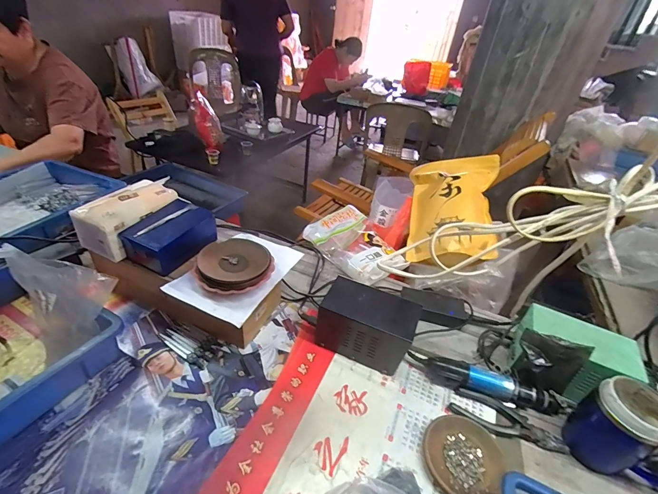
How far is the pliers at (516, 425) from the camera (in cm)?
52.2
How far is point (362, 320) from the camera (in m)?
0.550
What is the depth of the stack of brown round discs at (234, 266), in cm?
57.5
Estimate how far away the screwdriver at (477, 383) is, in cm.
56.3
